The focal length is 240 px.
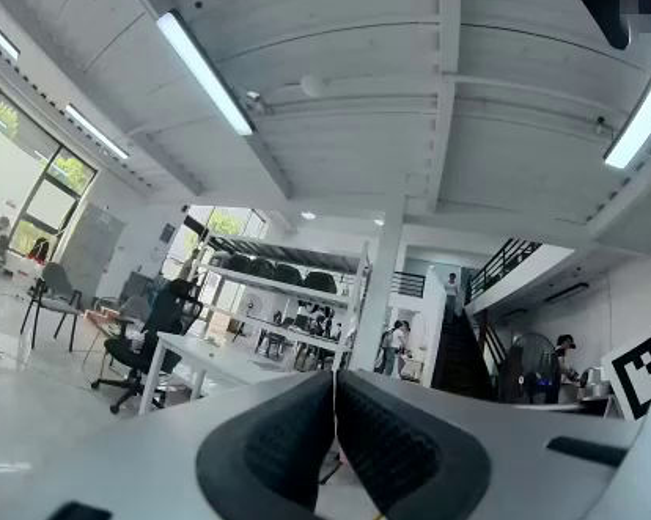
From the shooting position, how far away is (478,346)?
584.3 centimetres

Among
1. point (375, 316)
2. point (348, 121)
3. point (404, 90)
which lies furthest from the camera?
point (375, 316)

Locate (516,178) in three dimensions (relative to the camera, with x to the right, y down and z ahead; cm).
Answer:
(210.4, -91.3, 210.5)

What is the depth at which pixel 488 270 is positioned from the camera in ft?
22.117

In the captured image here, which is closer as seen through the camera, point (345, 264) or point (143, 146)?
point (345, 264)

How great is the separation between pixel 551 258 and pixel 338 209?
11.879 ft

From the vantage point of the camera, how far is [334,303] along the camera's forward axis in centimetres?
275.2

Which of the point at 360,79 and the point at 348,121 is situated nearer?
the point at 360,79

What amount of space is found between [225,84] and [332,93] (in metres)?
0.964

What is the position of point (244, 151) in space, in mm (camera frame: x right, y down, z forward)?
(-1150, -1524, 3109)

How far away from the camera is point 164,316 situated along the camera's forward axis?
2.155 metres

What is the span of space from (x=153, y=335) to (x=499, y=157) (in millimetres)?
3910

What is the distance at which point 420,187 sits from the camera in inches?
112.13

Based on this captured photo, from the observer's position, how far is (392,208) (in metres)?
3.067

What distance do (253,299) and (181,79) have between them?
799.0cm

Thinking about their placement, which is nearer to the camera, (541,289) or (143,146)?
(143,146)

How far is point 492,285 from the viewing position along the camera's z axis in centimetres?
612.5

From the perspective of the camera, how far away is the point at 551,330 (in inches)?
165.88

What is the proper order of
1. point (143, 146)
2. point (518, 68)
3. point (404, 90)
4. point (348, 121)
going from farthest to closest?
point (143, 146), point (348, 121), point (404, 90), point (518, 68)

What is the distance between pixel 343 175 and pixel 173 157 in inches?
121.41

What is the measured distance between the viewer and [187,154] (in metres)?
3.505

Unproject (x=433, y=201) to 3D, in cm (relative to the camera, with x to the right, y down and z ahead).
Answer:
(131.9, -72.0, 271.3)

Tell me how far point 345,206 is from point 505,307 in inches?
223.76
